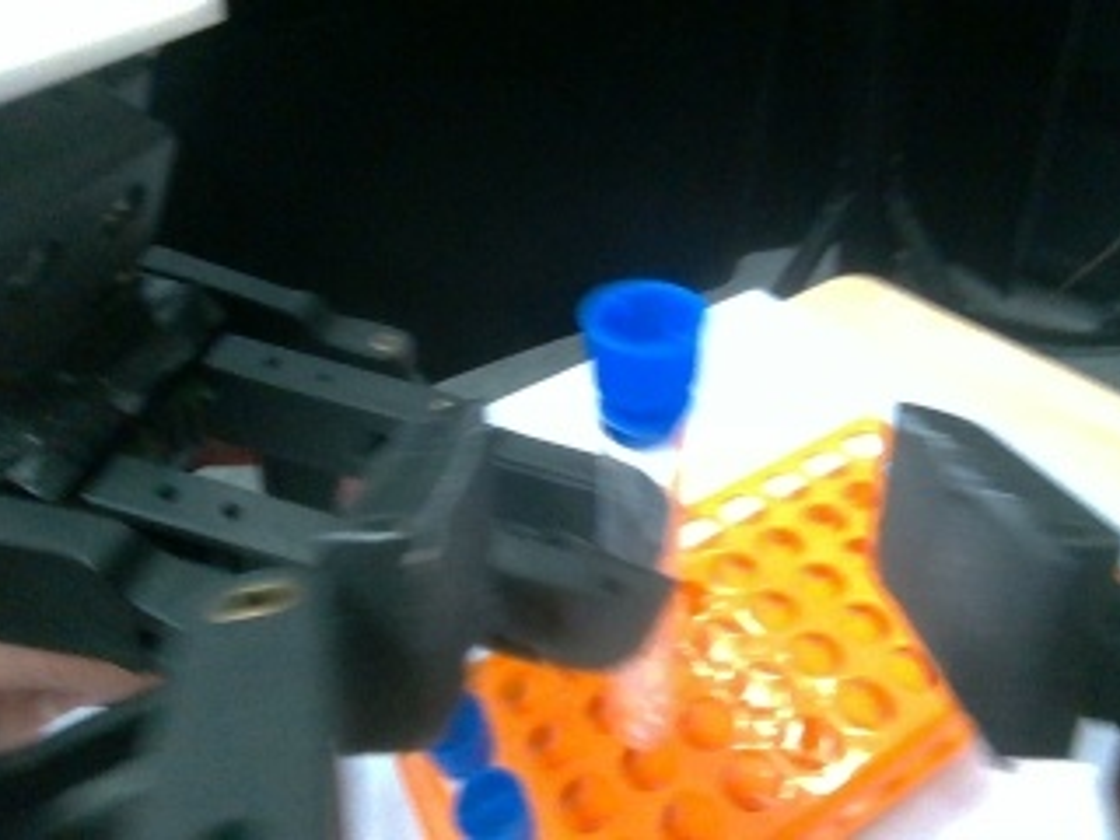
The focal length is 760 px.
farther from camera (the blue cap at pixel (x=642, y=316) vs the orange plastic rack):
the orange plastic rack
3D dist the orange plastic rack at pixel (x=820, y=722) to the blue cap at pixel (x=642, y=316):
18 centimetres
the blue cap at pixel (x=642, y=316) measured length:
2 centimetres
